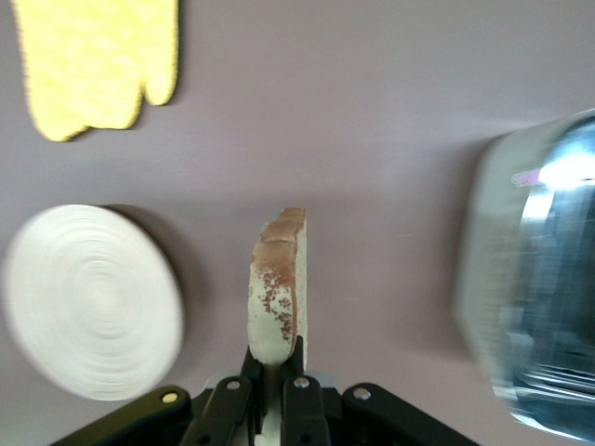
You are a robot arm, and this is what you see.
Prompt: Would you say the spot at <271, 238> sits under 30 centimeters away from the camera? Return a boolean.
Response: True

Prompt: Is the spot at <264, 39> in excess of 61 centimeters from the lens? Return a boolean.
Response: False

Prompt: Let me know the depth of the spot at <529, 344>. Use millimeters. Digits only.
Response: 271

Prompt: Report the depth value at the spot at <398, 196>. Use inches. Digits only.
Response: 17.5

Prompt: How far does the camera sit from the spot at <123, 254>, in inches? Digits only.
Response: 20.4

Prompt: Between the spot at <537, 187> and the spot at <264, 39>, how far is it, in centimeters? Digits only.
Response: 35.8

